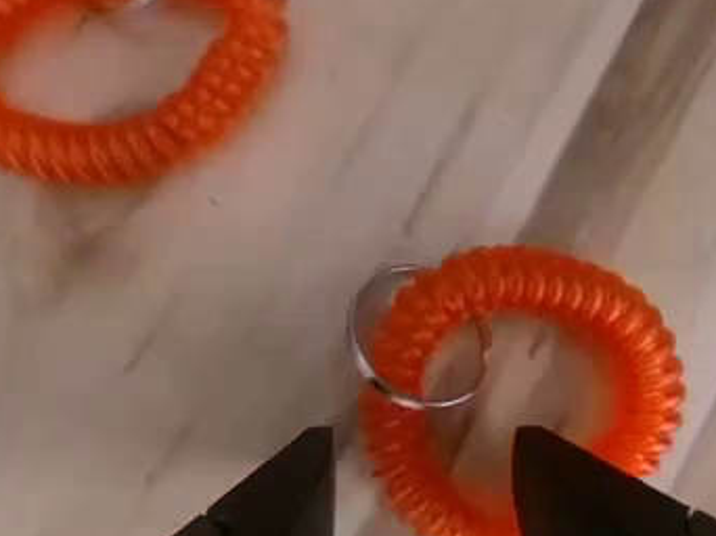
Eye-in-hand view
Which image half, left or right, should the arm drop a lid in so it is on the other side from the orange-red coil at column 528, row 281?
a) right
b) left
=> b
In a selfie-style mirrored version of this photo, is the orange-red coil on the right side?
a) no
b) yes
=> a
